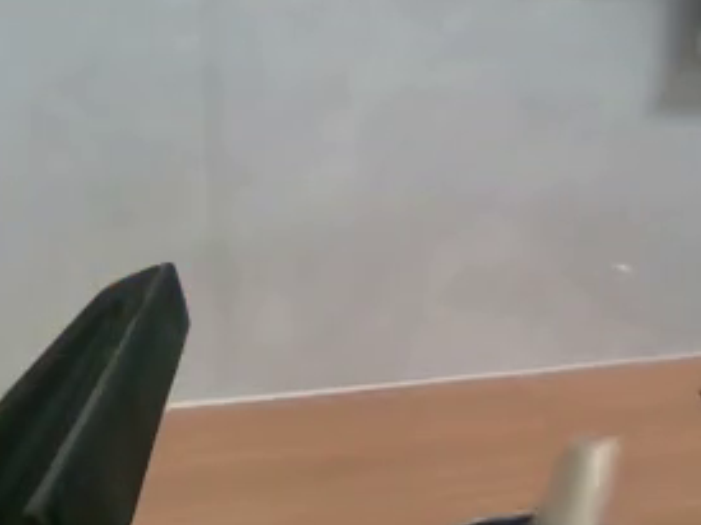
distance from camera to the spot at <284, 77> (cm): 75.9
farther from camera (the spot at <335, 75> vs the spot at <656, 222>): spot at <656, 222>
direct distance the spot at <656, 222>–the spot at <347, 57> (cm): 39.5
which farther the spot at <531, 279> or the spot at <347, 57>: spot at <531, 279>
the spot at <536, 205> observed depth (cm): 86.6
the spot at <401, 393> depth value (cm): 89.9
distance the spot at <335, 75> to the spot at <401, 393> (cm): 34.4
